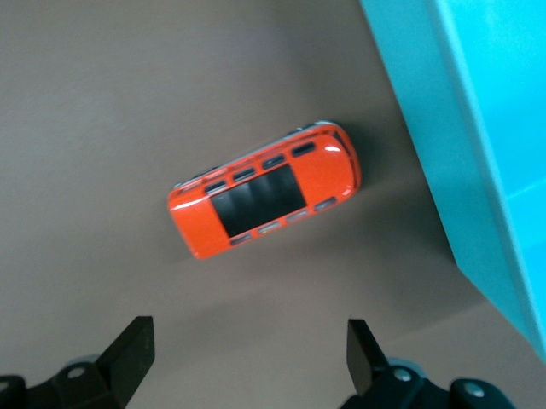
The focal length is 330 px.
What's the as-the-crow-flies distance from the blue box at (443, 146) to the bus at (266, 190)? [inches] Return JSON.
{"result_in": 3.9}
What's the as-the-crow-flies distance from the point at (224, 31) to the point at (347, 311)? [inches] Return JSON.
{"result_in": 9.0}
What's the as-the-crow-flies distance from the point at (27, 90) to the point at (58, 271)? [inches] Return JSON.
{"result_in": 5.3}
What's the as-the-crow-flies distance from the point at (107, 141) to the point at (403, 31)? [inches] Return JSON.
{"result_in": 7.9}
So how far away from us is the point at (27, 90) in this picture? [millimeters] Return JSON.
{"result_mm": 223}
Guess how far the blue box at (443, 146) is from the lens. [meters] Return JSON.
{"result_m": 0.179}
